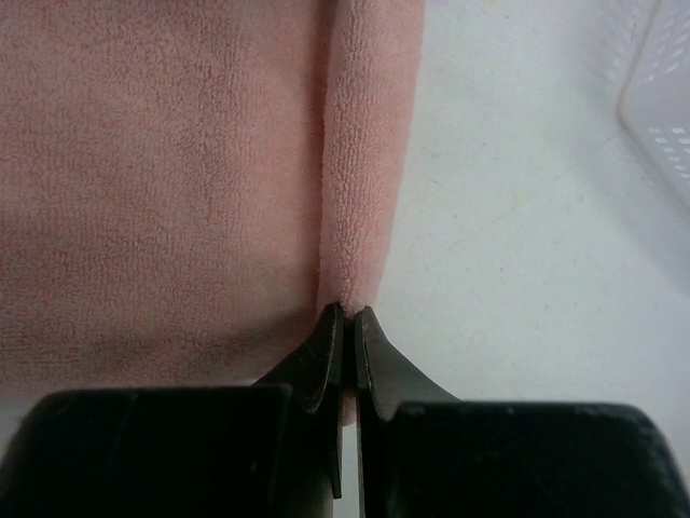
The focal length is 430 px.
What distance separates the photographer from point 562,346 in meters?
0.267

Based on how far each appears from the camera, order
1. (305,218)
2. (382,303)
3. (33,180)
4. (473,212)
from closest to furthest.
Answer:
(33,180)
(305,218)
(382,303)
(473,212)

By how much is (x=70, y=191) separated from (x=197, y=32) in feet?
0.228

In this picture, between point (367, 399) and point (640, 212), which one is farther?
point (640, 212)

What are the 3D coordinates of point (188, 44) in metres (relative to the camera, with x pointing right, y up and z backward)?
(-0.058, 0.077, -0.147)

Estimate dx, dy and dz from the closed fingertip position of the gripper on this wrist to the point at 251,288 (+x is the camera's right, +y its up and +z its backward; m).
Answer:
(-0.038, 0.009, -0.015)

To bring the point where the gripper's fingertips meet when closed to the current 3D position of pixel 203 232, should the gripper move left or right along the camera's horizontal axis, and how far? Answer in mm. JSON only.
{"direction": "left", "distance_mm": 53}

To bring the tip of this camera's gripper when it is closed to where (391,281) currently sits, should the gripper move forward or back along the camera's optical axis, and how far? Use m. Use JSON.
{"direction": "forward", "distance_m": 0.048}

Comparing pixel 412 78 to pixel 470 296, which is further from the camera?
pixel 470 296

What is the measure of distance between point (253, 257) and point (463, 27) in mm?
154

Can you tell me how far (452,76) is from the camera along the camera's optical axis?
207 mm

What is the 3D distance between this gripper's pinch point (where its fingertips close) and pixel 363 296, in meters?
0.022

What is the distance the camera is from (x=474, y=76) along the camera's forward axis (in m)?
0.214

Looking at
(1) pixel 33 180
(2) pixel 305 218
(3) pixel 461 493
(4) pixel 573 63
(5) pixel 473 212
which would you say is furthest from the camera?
(4) pixel 573 63

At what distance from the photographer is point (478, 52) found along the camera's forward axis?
0.214 m

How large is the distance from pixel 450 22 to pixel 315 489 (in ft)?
0.700

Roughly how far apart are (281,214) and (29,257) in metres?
0.083

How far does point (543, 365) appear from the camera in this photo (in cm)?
25.9

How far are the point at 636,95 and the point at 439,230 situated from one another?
0.560ft

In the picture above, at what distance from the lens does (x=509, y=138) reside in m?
0.230

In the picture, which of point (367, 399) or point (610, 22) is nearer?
point (367, 399)

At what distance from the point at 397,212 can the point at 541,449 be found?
17.0 cm

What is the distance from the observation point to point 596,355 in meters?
0.287

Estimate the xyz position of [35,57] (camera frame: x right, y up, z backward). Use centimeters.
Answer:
(-9.6, 6.2, -12.6)

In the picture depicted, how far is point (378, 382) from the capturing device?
0.275ft

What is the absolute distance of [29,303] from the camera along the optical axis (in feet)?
0.424

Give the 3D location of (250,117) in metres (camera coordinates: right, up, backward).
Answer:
(-0.039, 0.056, -0.159)
